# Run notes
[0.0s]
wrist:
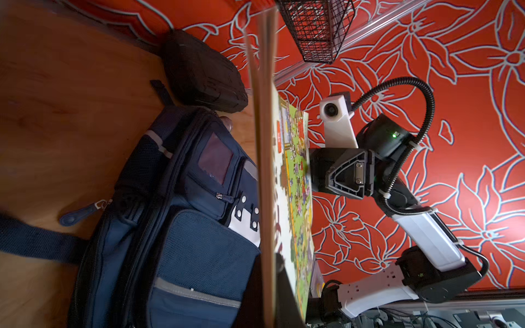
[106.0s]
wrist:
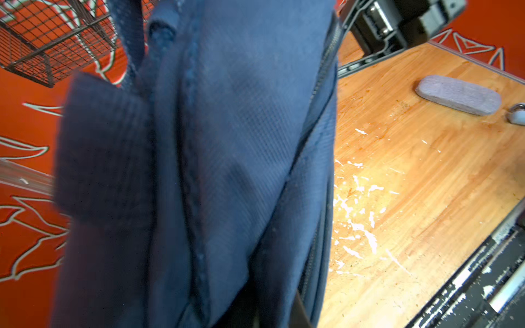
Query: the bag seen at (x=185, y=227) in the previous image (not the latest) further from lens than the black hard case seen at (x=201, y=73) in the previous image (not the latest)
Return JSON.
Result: {"estimate": false}
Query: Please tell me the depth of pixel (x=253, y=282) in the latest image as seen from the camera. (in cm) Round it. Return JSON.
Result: {"estimate_cm": 7}
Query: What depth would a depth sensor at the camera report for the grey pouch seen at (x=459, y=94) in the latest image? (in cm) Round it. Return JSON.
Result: {"estimate_cm": 43}
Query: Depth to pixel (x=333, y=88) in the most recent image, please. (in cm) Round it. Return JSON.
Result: {"estimate_cm": 7}
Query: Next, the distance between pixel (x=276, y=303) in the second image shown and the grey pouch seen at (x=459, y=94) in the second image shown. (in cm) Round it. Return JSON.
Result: {"estimate_cm": 62}
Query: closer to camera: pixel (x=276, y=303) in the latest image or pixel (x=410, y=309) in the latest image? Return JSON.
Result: {"estimate": "pixel (x=276, y=303) in the latest image"}
